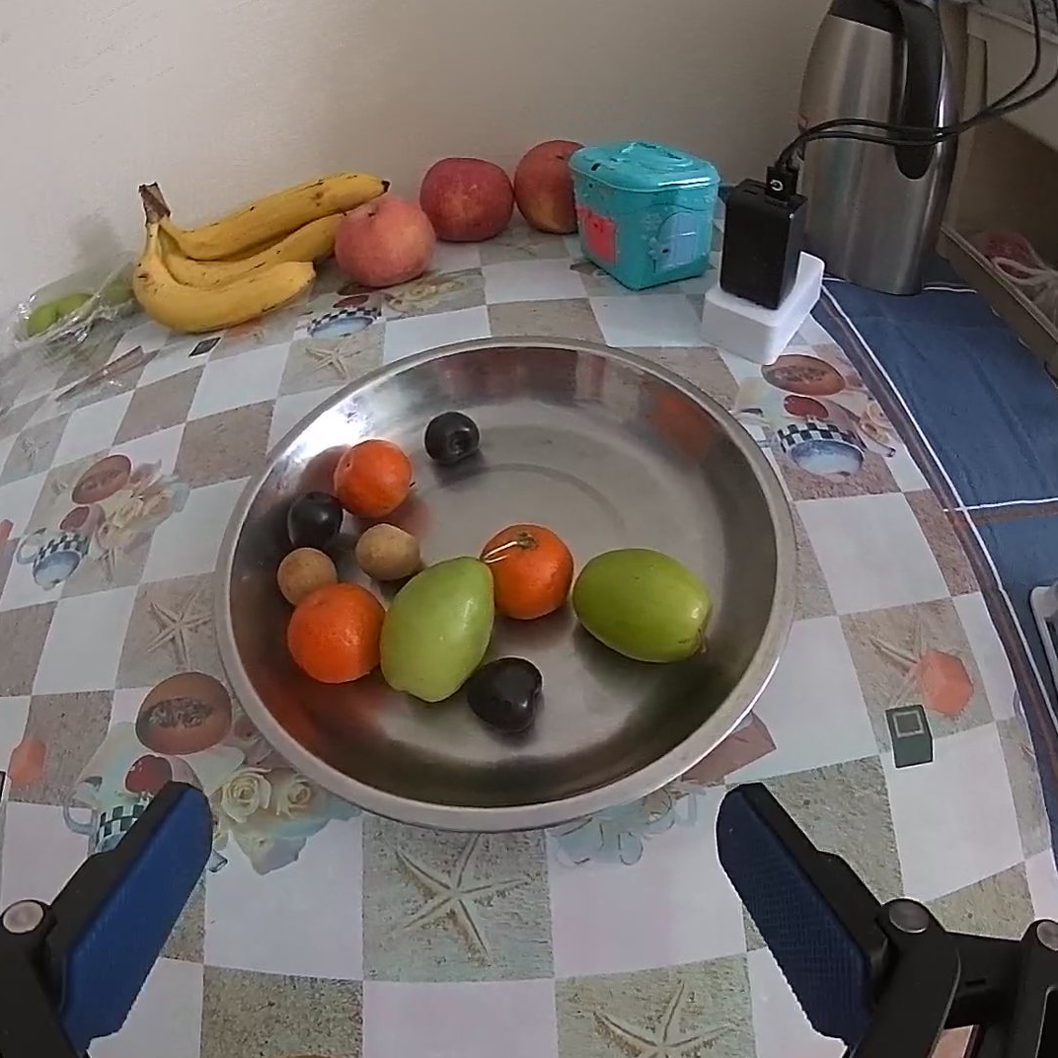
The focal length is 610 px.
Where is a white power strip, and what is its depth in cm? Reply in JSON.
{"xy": [754, 331], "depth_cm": 28.8}
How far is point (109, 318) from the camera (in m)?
0.427
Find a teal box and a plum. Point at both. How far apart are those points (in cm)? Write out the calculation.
Teal box: pixel (646, 213), depth ≈ 29.6 cm
Plum: pixel (505, 693), depth ≈ 21.4 cm
Difference in the image plane ≈ 28.8 cm
Depth difference = 29.6 - 21.4 = 8.2 cm
Distance = √(difference in the image plane² + depth difference²) = √(28.8² + 8.2²) = 29.9 cm
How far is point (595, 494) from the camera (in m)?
0.271
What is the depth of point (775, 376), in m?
0.295
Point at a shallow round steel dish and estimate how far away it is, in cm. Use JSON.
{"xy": [750, 490], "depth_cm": 22.6}
